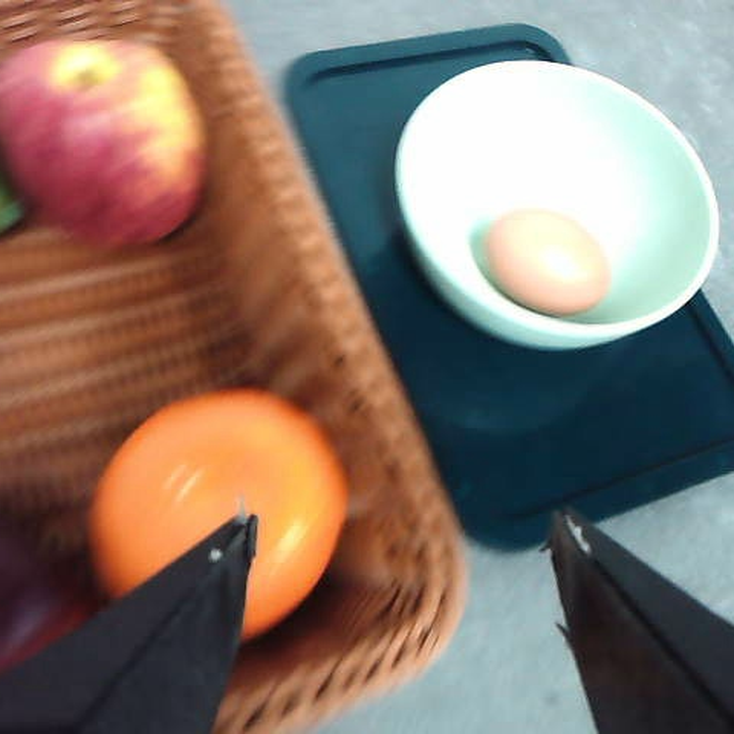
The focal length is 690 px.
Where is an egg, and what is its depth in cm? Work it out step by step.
Location: (546, 260)
Edge pixels: (500, 217), (589, 306)
Apparent span = sqrt((589 - 500)**2 + (306 - 217)**2) = 126 px
True span ~ 6.0 cm
Distance = focal length * true span / apparent span = 690 * 6.0 / 126 = 32.9 cm
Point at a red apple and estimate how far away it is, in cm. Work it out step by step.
Location: (97, 129)
Edge pixels: (96, 42), (96, 240)
Apparent span = 240 - 42 = 198 px
True span ~ 7.2 cm
Distance = focal length * true span / apparent span = 690 * 7.2 / 198 = 25.1 cm
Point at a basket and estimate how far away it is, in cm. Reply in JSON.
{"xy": [46, 343], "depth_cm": 27.5}
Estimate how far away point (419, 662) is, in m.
0.206
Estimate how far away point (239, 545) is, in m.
0.113
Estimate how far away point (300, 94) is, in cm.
35.7
